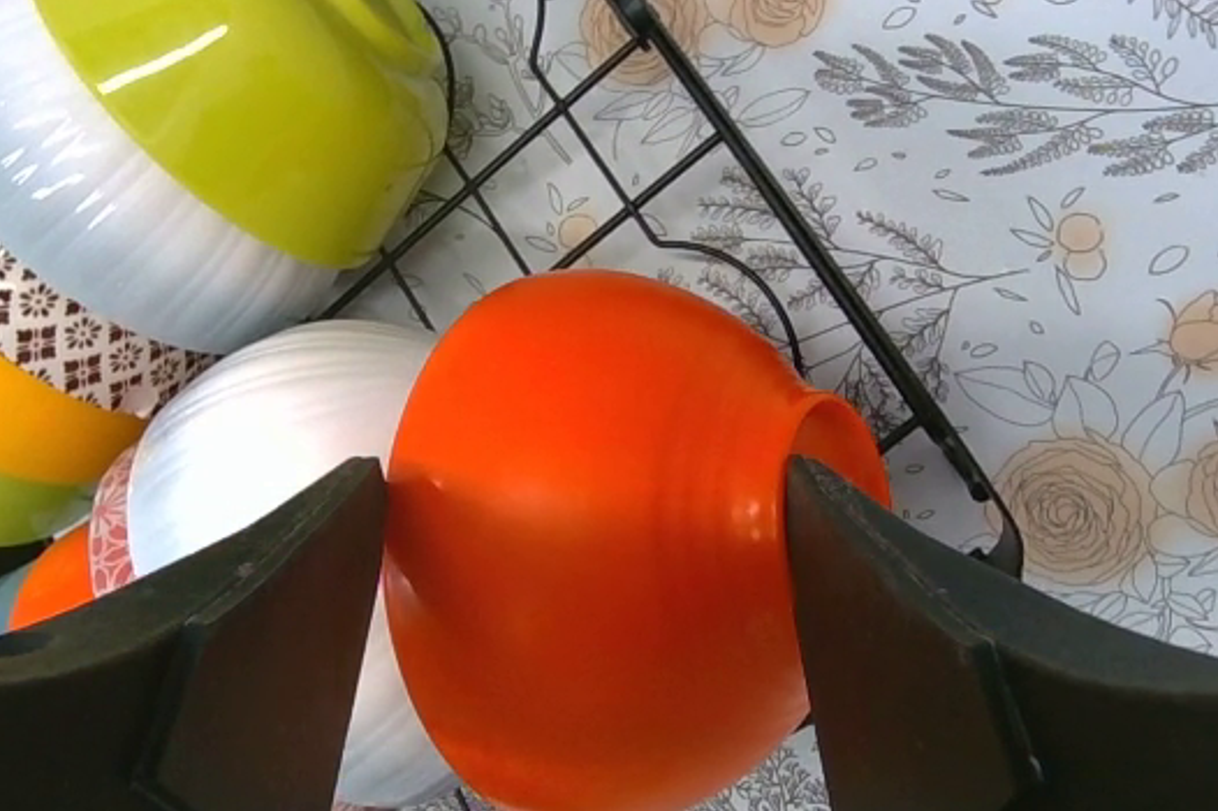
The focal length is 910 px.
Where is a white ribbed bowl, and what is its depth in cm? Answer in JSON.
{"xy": [8, 126], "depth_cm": 19.5}
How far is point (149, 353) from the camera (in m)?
0.23
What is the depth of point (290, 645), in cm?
10.1
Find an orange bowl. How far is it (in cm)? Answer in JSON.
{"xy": [589, 601], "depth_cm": 13.3}
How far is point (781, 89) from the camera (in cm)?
25.7
